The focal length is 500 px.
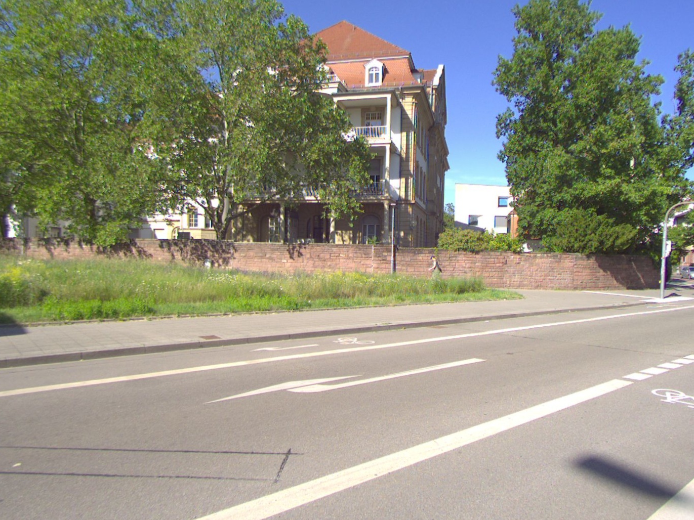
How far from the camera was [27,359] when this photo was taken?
24.5 feet

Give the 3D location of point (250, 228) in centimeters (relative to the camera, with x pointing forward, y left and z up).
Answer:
(4594, 886, 272)

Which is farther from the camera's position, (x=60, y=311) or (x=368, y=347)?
(x=60, y=311)

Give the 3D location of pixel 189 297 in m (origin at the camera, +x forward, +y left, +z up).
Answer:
(14.05, 4.42, -1.02)

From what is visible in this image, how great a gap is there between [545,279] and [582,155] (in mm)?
8480

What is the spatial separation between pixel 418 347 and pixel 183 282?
333 inches

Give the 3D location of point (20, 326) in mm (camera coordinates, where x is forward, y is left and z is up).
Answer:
(9781, 6401, -1255)

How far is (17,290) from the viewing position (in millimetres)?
11525

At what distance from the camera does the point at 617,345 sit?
10010mm

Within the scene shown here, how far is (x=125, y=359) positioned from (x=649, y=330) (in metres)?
12.1

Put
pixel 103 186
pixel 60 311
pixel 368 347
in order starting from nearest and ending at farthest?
pixel 368 347
pixel 60 311
pixel 103 186

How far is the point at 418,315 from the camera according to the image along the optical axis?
46.6ft

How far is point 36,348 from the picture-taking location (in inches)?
313

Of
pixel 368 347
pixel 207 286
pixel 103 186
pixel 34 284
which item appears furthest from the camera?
pixel 103 186

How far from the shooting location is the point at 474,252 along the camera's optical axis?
30.2 meters

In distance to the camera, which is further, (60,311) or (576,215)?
(576,215)

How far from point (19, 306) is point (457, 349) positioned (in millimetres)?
9349

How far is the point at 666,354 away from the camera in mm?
9079

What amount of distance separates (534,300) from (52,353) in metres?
17.7

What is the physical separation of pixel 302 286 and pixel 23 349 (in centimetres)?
944

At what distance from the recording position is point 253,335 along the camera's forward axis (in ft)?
32.9

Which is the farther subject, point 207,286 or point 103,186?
point 103,186

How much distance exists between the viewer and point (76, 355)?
25.9ft
